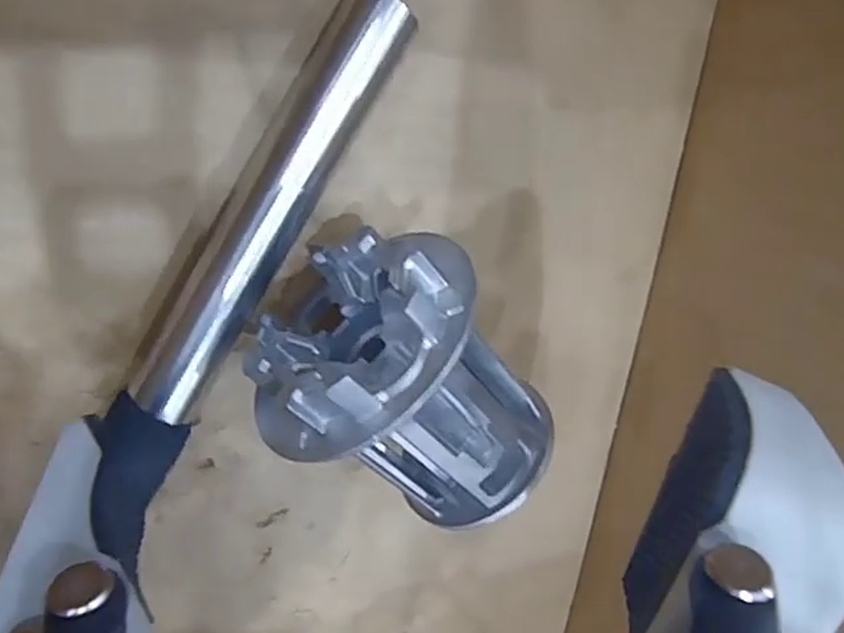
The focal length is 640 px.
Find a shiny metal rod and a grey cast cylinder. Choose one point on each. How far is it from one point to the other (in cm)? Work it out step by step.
Shiny metal rod: pixel (272, 206), depth ≈ 13.8 cm
Grey cast cylinder: pixel (405, 383), depth ≈ 13.1 cm
Gap across the image ≈ 4.8 cm
Depth gap = 13.8 - 13.1 = 0.7 cm
Straight-line distance = √(gap across the image² + depth gap²) = √(4.8² + 0.7²) = 4.9 cm
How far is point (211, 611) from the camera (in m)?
0.190
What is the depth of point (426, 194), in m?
0.164
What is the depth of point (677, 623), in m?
0.077
